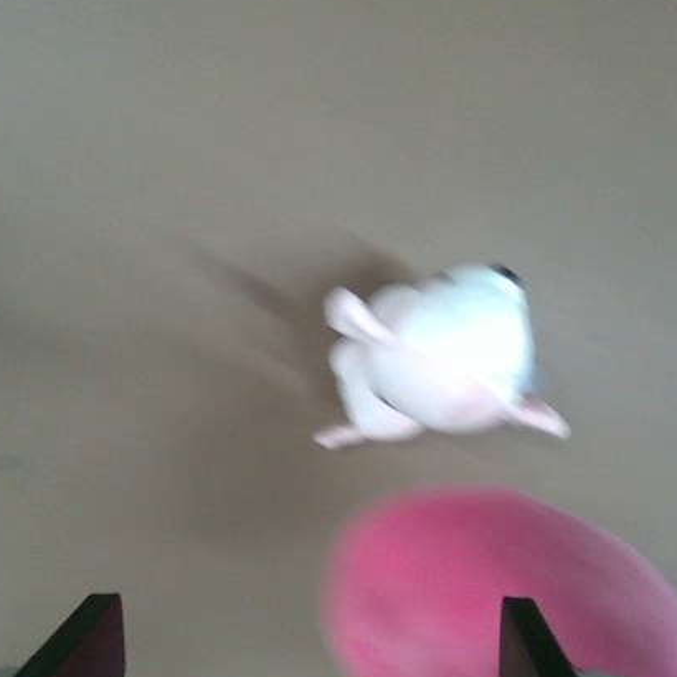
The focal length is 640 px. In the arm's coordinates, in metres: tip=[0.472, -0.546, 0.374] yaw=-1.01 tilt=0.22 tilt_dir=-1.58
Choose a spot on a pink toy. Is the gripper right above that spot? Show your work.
Pink toy: pixel (628, 633)
Going straight down, the gripper lands at: (254, 377)
Gap right in the picture ≈ 0.103 m
Gap up in the picture ≈ -0.024 m
Picture right, in the arm's axes = (cos(yaw), sin(yaw)) = (cos(-1.01), sin(-1.01)) = (0.532, -0.847)
Picture up, in the arm's axes = (-sin(yaw), cos(yaw)) = (0.847, 0.532)
Move = gap right × picture right + gap up × picture up = 0.103 × (0.532, -0.847) + (-0.024) × (0.847, 0.532) = (0.034, -0.100) m
New position = tip + move = (0.472, -0.546) + (0.034, -0.100) = (0.506, -0.646) m
Length of the move = √(0.034² + (-0.100)²) = 0.106 m
Lined up (within 0.02 m)? 0.106 ≥ 0.02, so no
